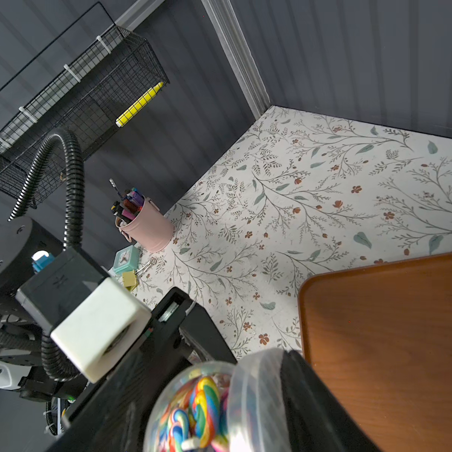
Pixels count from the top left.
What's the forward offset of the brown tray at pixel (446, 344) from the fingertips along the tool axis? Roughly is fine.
about 13 cm

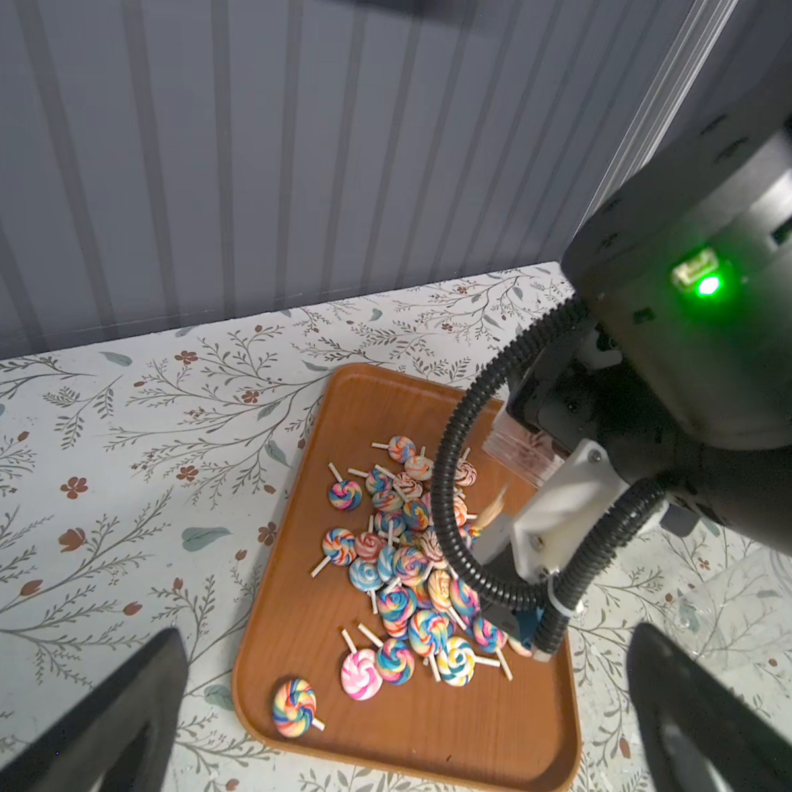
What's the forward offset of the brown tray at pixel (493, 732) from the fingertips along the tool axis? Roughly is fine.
about 10 cm

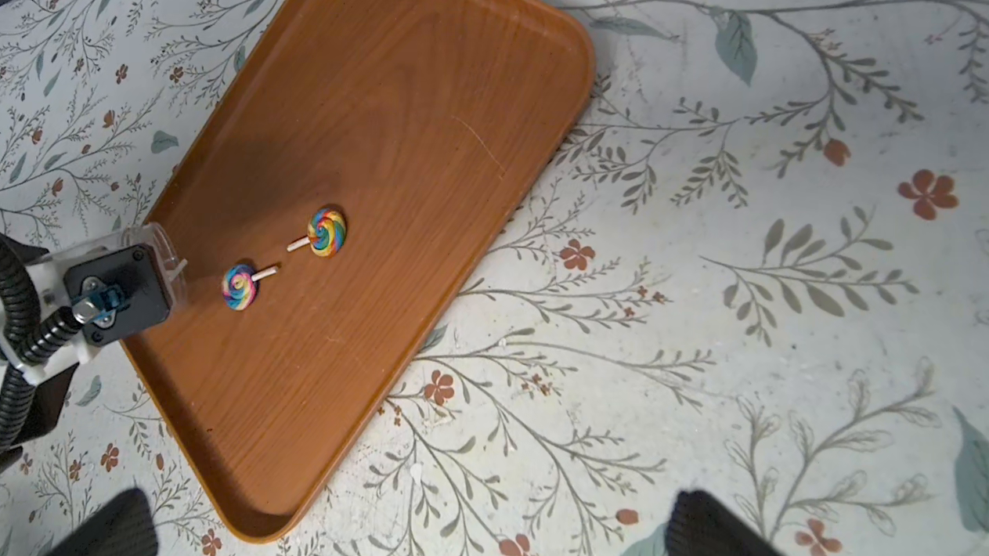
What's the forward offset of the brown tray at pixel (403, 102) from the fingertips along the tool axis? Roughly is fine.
about 24 cm

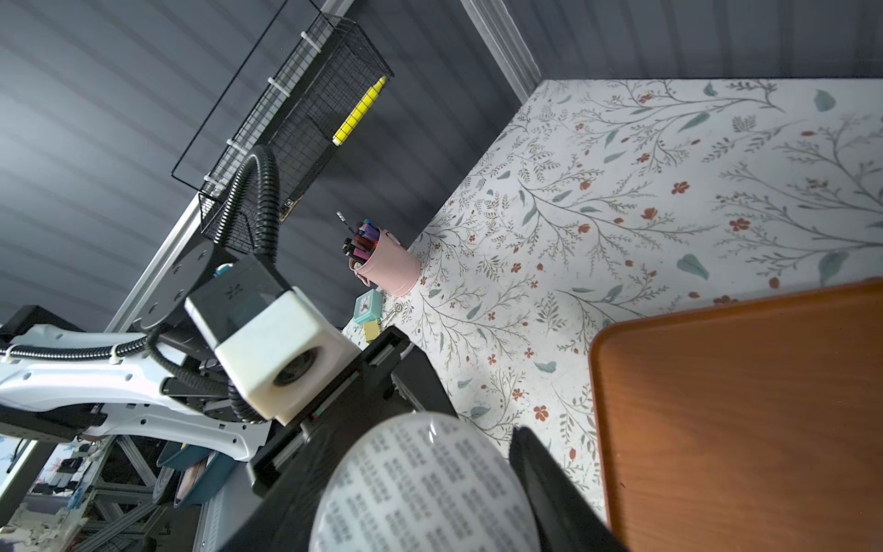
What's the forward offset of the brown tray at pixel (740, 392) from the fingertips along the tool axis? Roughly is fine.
about 12 cm

